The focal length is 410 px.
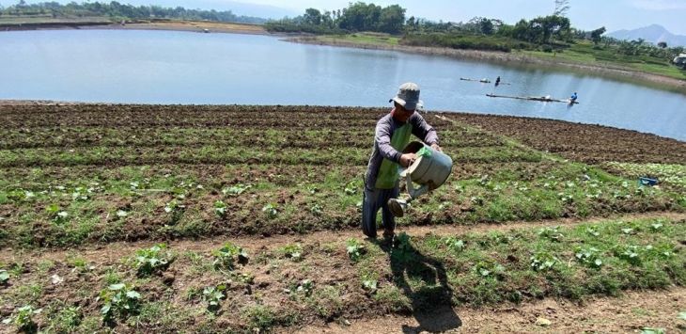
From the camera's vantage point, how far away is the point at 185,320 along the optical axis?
5.29 m

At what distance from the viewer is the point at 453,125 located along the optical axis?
2227cm

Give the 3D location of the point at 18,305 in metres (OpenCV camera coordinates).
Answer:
(-4.22, 1.80, 5.27)

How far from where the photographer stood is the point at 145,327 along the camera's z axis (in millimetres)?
5145

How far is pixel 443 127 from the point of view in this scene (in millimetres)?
21609

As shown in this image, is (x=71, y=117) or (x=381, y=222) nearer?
(x=381, y=222)

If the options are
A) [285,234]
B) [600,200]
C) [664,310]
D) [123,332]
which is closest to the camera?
[123,332]

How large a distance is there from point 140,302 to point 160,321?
0.43 metres

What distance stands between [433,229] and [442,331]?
3.43 metres

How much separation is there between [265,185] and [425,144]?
6.44 metres

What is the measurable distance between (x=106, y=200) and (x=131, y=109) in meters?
14.2

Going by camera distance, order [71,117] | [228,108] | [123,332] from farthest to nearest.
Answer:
[228,108] → [71,117] → [123,332]

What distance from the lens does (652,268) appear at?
23.6 feet

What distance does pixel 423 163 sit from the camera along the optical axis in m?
5.27

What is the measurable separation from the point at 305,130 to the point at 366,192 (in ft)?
39.4

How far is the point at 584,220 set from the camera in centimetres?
1003

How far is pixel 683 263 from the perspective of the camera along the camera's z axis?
7453mm

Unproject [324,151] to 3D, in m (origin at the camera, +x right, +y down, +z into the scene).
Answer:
(-0.68, -0.56, 15.09)

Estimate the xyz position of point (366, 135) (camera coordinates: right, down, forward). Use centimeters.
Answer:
(102, -138, 1803)

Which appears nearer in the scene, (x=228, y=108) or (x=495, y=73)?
(x=228, y=108)

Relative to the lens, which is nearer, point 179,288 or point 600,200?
point 179,288

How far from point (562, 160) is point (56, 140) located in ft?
62.0

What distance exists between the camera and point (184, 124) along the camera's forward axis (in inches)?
703
